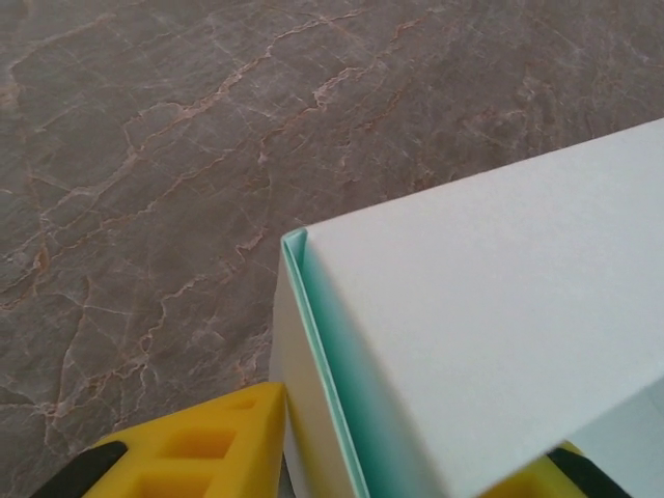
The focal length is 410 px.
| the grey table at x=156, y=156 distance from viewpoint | 7 in |
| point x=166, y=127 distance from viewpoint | 7 in |
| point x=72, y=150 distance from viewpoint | 7 in |
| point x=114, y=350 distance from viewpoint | 5 in |
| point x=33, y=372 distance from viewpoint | 5 in |
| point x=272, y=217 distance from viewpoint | 7 in |
